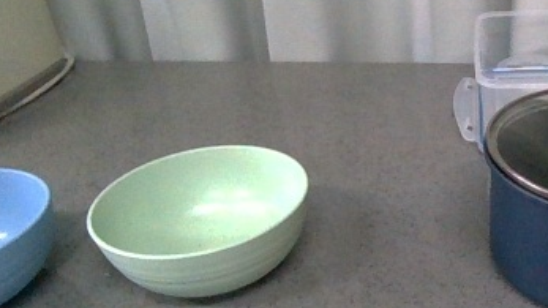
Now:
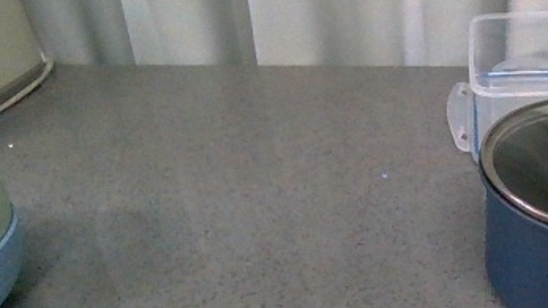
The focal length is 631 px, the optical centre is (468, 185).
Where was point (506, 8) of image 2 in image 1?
[510, 7]
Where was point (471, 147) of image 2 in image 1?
[476, 137]
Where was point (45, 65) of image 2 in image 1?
[66, 60]
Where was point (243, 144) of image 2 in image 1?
[258, 134]
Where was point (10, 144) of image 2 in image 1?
[36, 133]
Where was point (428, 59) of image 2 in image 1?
[436, 55]
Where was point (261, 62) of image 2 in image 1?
[273, 58]
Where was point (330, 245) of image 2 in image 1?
[342, 227]
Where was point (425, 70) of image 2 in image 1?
[433, 66]
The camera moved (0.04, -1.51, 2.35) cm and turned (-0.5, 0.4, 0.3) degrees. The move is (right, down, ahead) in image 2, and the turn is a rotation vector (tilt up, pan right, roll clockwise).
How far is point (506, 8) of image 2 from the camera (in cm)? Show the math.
Same point in image 1: (510, 7)
Lens distortion: small
Without the rotation = (510, 7) rotated by (0.5, -0.4, -0.3) degrees = (505, 1)
Disparity in y = 1 − 8 = -7 px, too small to triangulate
Depth ≈ 74.3 cm
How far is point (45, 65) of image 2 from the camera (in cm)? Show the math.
Same point in image 1: (66, 60)
Lens distortion: too large to triangulate
Depth ≈ 74.0 cm
